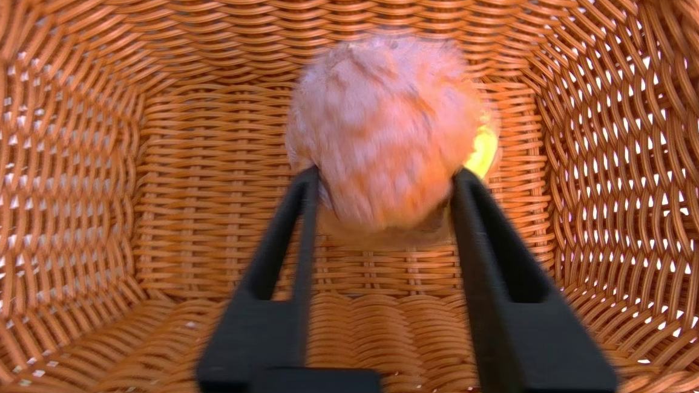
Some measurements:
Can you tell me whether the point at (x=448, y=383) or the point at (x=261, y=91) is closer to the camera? the point at (x=448, y=383)
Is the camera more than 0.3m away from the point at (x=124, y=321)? no
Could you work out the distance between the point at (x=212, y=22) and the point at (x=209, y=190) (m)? around 0.086m
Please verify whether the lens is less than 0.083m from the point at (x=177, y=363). no
